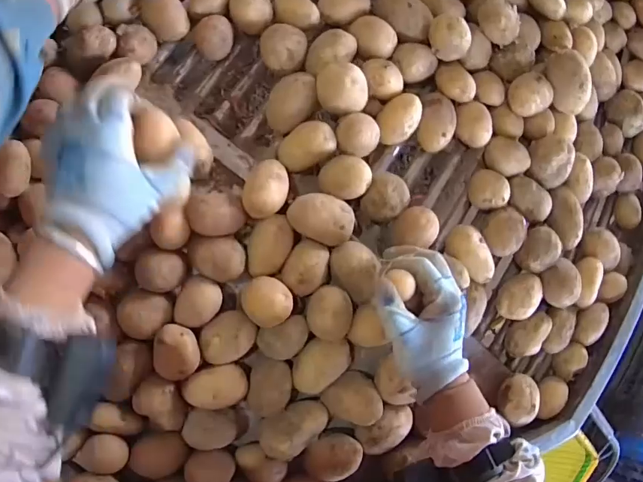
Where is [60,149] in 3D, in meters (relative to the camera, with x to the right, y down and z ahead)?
(-0.186, -0.068, 0.291)

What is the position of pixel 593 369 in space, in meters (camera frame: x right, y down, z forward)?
(0.351, 0.153, 0.487)

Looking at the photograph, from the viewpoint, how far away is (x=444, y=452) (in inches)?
13.79

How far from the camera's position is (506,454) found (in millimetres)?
353

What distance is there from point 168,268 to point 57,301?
0.427ft

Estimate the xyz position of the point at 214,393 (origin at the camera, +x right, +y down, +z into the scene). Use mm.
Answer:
(-93, 142, 404)

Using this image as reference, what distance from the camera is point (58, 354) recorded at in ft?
0.853

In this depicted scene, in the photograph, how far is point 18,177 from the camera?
0.365 m

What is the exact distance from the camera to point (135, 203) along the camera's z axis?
0.310 m

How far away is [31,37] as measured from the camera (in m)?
0.242

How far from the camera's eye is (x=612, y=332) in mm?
498

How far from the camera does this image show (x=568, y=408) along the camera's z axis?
484 mm

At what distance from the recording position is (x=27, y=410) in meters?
0.245
